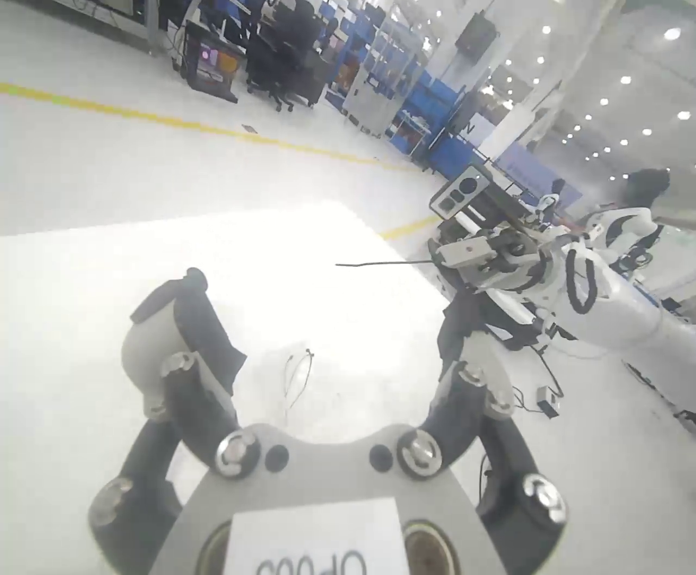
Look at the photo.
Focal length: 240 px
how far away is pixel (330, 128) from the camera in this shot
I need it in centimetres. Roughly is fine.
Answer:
416 centimetres
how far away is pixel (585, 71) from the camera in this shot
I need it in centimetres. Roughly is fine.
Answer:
446 centimetres
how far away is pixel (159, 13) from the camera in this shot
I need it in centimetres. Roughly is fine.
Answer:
220 centimetres
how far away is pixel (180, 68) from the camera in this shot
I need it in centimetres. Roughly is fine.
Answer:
233 centimetres
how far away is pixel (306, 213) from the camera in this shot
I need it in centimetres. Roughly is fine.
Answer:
65 centimetres
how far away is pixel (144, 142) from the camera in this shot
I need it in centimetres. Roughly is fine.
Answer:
150 centimetres
